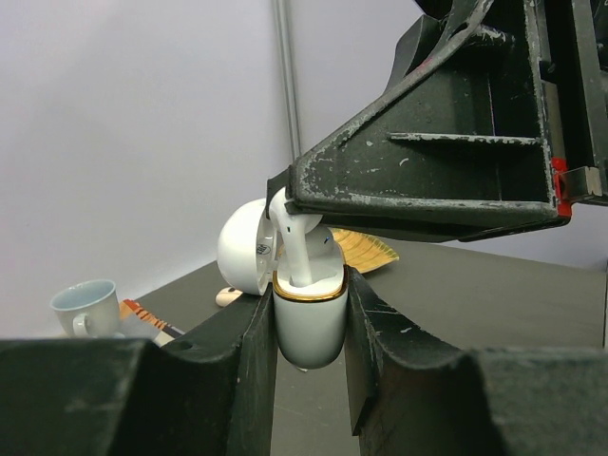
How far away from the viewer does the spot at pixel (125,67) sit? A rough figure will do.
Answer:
About 669 millimetres
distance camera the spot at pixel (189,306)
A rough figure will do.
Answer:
About 667 millimetres
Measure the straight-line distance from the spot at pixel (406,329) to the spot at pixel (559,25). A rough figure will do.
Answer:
About 120 millimetres
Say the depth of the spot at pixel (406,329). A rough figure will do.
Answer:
About 88 millimetres
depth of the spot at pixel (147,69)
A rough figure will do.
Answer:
About 701 millimetres
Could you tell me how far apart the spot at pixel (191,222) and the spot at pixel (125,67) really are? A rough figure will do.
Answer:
About 327 millimetres
